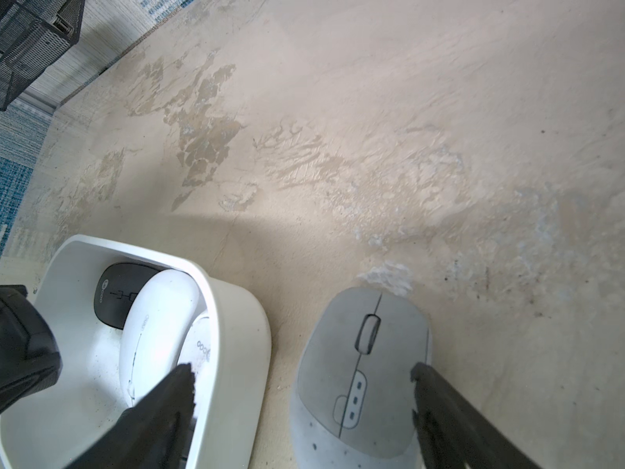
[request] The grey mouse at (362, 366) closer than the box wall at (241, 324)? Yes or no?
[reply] Yes
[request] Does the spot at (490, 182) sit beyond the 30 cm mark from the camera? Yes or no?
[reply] No
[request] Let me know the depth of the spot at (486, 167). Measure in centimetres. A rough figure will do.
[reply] 16
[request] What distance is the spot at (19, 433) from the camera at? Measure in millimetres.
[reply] 207
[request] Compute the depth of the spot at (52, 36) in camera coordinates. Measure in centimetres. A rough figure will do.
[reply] 39
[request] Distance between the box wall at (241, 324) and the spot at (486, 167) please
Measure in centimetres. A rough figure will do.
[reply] 16
